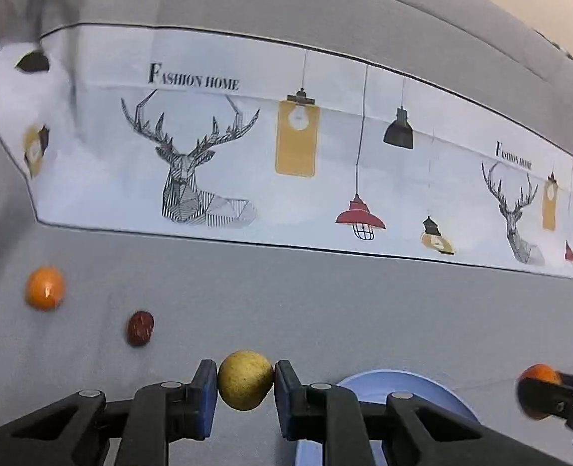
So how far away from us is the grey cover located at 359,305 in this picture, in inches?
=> Roughly 16.0 inches from the viewpoint.
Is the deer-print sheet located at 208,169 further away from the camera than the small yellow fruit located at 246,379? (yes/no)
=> Yes
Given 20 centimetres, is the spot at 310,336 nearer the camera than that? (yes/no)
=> No
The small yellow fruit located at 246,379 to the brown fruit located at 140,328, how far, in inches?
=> roughly 7.2 inches
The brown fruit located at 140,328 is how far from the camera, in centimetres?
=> Somewhere near 28.4 centimetres.
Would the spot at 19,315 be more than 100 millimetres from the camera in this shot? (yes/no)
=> Yes
